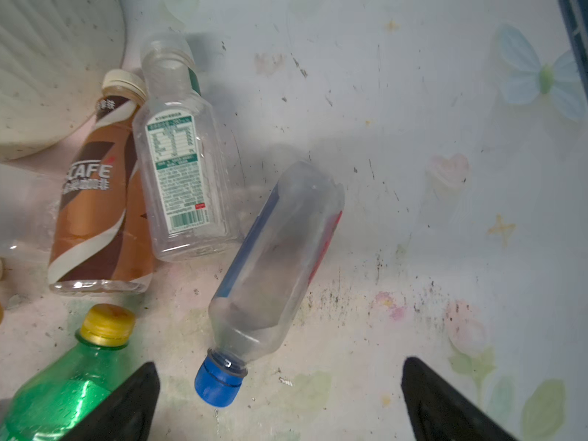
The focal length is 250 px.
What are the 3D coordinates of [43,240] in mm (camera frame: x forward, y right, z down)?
(156, -170, 12)

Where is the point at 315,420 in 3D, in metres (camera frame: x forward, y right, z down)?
(0.194, 0.017, 0.150)

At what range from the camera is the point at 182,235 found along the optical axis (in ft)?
0.492

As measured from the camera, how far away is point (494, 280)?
0.756 feet

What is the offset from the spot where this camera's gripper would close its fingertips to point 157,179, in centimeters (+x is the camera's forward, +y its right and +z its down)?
(6.2, -8.0, -7.8)

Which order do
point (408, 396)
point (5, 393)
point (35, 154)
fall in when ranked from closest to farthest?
point (408, 396), point (5, 393), point (35, 154)

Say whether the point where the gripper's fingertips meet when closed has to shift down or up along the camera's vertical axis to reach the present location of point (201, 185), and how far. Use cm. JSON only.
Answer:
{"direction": "up", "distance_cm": 7.5}

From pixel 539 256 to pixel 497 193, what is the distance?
0.064 meters

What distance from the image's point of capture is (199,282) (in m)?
0.203

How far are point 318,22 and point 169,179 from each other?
0.218 meters

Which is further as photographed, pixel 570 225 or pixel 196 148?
pixel 570 225

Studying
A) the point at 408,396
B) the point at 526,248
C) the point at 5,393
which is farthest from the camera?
the point at 526,248

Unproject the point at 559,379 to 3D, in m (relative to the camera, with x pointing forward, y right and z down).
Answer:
(0.221, 0.226, 0.126)

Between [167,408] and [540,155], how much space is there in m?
0.397

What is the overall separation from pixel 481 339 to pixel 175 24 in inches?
15.34

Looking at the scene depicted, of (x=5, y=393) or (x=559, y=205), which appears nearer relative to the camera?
(x=5, y=393)

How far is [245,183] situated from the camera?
22.1 cm

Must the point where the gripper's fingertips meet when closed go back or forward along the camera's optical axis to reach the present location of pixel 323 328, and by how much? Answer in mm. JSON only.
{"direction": "forward", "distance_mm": 115}

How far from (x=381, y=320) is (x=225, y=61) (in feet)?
0.869

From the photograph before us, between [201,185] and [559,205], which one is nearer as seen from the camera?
[201,185]

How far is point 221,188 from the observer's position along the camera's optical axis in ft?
0.535

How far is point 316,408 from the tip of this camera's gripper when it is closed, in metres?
0.138

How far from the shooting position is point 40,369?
7.04 inches

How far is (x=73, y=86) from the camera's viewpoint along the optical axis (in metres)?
0.189

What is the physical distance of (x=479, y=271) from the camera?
230 millimetres

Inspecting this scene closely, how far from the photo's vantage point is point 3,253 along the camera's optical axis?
0.468 ft

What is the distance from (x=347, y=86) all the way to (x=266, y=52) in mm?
84
